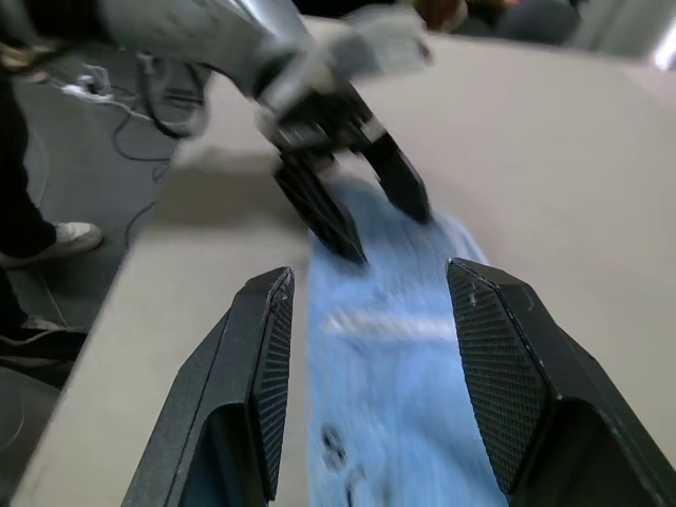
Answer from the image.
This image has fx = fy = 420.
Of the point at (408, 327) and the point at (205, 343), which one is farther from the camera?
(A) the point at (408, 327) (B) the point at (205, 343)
A
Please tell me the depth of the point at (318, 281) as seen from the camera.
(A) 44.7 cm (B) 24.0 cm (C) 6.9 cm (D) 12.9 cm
B
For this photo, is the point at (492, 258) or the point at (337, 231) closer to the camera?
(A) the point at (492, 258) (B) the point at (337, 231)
B
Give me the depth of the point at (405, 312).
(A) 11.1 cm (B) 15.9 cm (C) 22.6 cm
C
